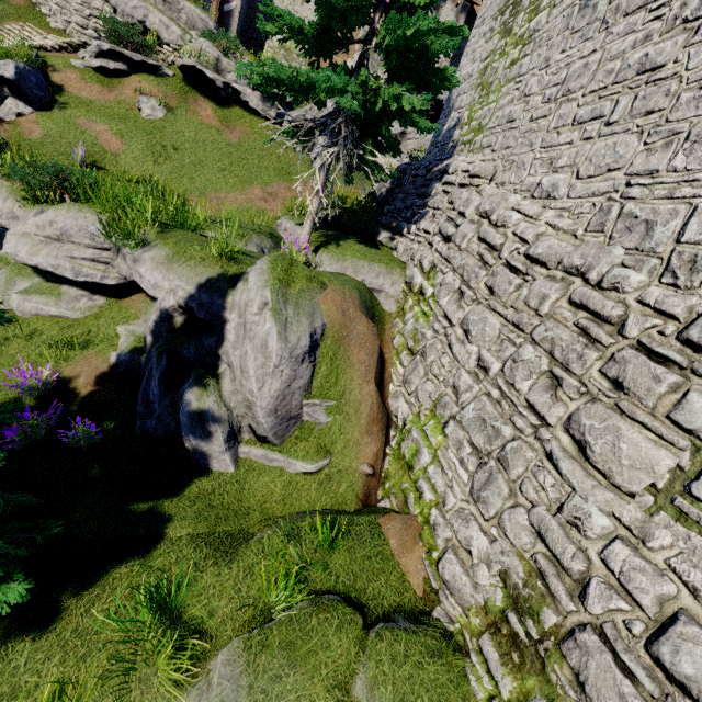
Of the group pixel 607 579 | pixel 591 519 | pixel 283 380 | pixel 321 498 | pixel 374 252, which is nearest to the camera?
pixel 607 579

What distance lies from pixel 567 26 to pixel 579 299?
6.12 metres

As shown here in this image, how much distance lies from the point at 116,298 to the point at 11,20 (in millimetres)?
21407

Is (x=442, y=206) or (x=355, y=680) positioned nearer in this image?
(x=355, y=680)

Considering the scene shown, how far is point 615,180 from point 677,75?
3.95 ft

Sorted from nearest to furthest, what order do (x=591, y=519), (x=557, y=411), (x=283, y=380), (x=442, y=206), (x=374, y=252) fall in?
(x=591, y=519) → (x=557, y=411) → (x=283, y=380) → (x=442, y=206) → (x=374, y=252)

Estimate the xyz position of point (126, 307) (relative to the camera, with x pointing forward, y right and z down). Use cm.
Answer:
(770, -492, -95)

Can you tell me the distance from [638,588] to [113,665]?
488cm

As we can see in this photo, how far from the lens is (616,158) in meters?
4.73

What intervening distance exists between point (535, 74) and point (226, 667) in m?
11.1

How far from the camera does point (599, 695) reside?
114 inches

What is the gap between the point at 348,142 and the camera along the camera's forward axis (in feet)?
27.7

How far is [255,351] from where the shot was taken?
541 cm

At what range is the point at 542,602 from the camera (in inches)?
140

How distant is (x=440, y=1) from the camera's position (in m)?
22.2

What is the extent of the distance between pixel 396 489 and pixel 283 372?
2779 mm

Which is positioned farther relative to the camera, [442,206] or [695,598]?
[442,206]

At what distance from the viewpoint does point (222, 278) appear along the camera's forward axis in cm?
617

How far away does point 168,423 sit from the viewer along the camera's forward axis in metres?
5.74

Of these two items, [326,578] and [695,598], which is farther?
[326,578]

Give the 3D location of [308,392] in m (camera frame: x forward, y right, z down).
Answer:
(6.11, -0.73, 0.72)

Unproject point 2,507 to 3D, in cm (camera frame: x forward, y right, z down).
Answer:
(390, -387, 174)

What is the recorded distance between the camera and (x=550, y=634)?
340 centimetres
